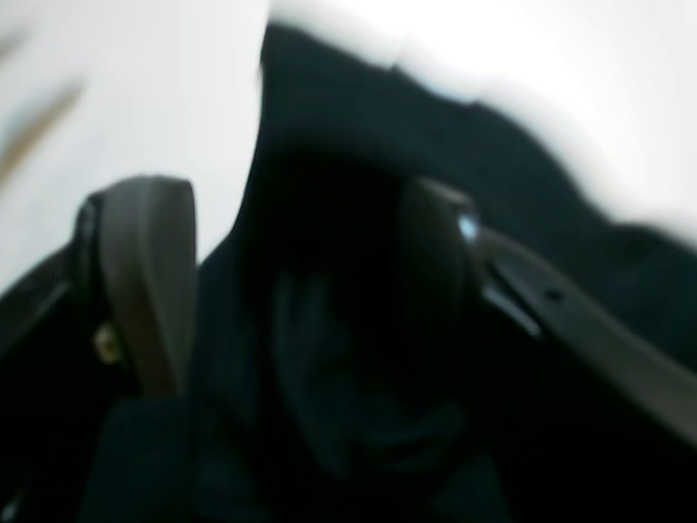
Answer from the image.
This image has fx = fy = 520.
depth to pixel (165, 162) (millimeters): 240
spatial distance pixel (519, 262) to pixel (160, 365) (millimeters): 62
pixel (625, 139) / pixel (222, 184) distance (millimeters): 182
